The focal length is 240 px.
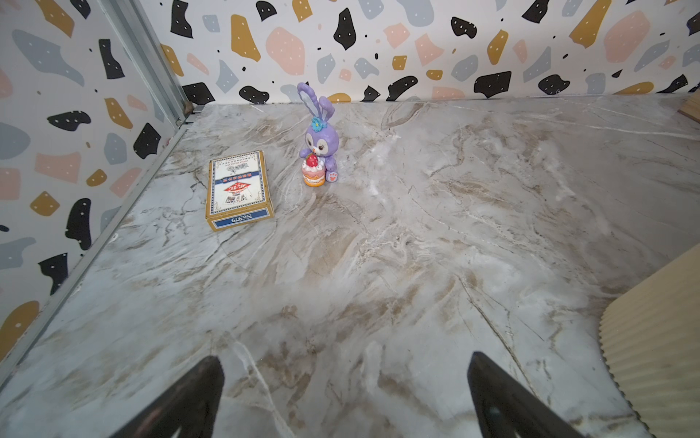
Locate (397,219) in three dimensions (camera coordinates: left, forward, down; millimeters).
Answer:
(-52, 243, -8)

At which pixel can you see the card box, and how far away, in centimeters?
[238,188], 24.8 centimeters

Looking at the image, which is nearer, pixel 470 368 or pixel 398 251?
pixel 470 368

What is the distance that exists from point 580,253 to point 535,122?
212mm

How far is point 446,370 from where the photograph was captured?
0.163 meters

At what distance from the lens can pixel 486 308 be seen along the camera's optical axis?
0.187 meters

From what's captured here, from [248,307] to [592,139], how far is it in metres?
0.444

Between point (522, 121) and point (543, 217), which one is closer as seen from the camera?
point (543, 217)

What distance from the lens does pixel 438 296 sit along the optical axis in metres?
0.194

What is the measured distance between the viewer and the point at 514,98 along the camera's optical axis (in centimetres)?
40.6

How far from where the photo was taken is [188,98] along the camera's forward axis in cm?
39.4

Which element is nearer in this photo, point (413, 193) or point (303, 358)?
point (303, 358)

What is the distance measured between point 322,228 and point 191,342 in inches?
5.21

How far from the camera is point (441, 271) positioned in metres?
0.207

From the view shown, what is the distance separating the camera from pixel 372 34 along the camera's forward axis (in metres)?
0.335

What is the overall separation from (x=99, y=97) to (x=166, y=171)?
13.7 cm

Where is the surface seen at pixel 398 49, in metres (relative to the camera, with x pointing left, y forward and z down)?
(-0.075, 0.350, -0.238)

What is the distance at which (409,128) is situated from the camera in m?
0.343
